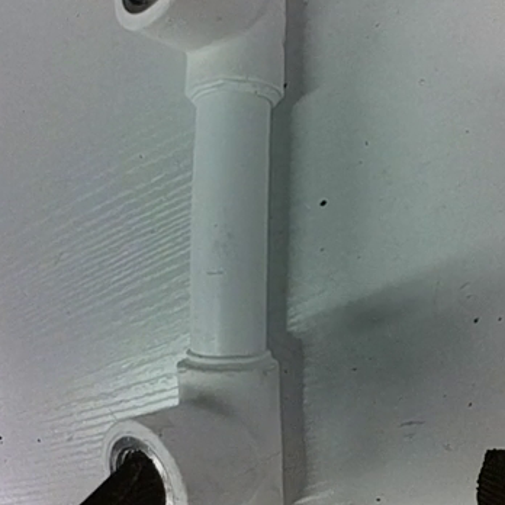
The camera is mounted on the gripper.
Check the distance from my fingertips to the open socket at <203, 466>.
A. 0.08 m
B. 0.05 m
B

